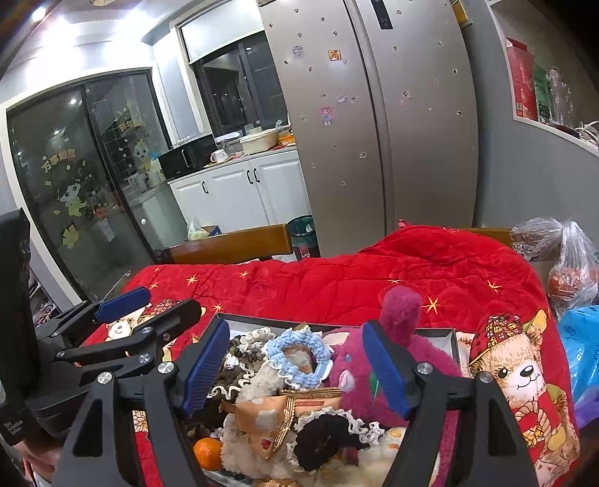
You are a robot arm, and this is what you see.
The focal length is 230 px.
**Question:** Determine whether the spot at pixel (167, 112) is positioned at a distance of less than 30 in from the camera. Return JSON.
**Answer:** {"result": false}

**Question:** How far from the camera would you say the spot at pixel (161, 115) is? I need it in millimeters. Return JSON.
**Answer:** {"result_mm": 1678}

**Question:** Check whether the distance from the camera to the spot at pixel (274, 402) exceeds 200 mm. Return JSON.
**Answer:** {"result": false}

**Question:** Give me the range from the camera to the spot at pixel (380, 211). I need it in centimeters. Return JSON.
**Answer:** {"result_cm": 110}

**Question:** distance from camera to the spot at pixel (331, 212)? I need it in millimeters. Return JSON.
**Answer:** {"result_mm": 1191}

